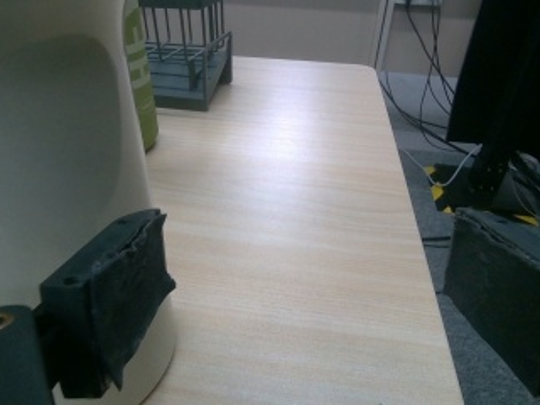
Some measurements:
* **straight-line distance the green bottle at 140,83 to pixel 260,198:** 12.4 centimetres.
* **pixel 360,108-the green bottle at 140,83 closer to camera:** The green bottle at 140,83.
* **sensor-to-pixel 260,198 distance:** 25.6 centimetres.
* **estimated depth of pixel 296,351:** 16.3 centimetres.
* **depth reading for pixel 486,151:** 135.5 centimetres.
